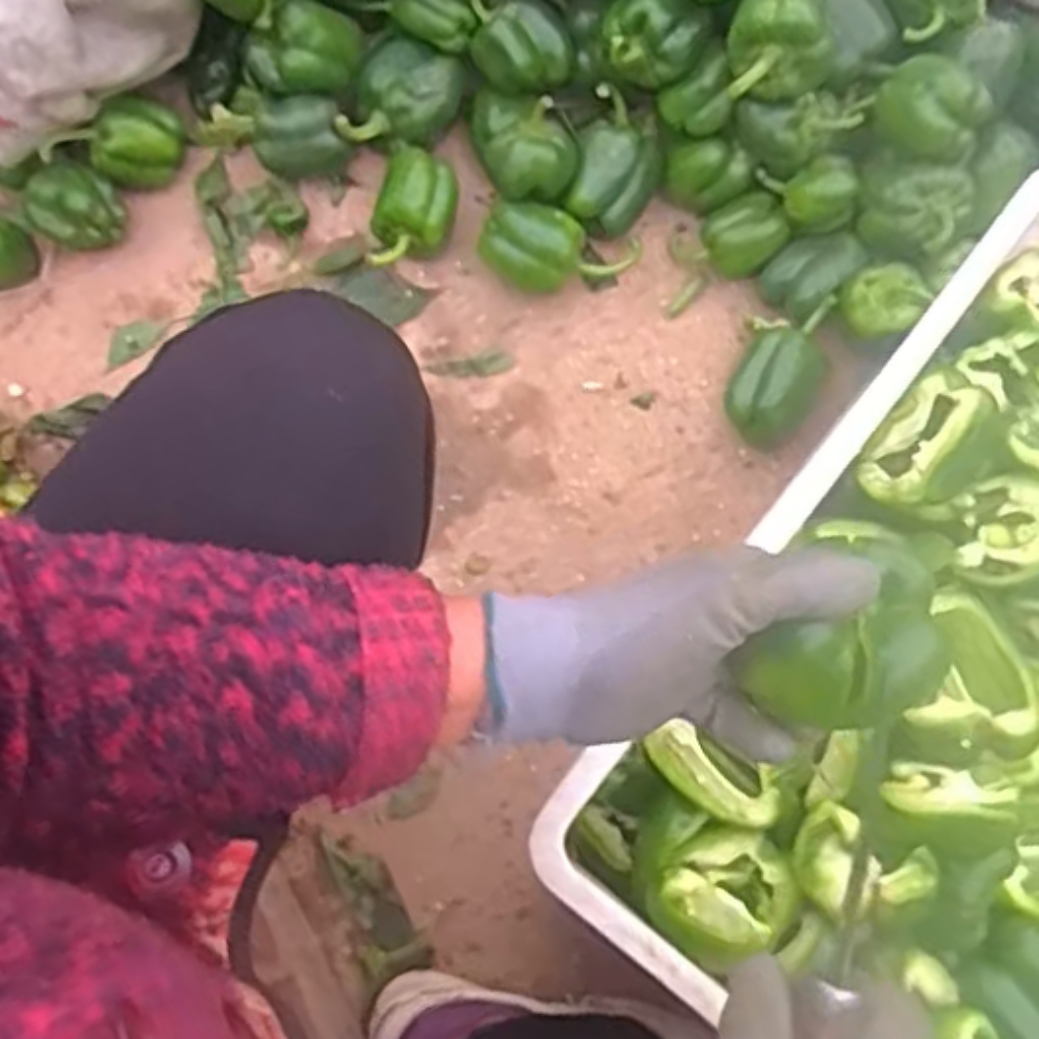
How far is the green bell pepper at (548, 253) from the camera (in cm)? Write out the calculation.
Edge pixels: (490, 206), (627, 269)
Real span ~ 12.6 cm
Span in the image = sqrt((627 - 490)**2 + (269 - 206)**2) = 151 px
Focal length ~ 1110 px
Distance = focal length * real span / span in the image = 1110 * 12.6 / 151 = 92.6 cm
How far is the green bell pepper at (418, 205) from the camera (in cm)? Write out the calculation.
Edge pixels: (412, 145), (384, 265)
Real span ~ 10.3 cm
Span in the image = sqrt((412 - 384)**2 + (265 - 145)**2) = 123 px
Distance = focal length * real span / span in the image = 1110 * 10.3 / 123 = 93.0 cm
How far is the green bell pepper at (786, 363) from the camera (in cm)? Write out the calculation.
Edge pixels: (829, 295), (769, 449)
Real span ~ 13.4 cm
Span in the image = sqrt((829 - 769)**2 + (449 - 295)**2) = 165 px
Distance = focal length * real span / span in the image = 1110 * 13.4 / 165 = 90.1 cm
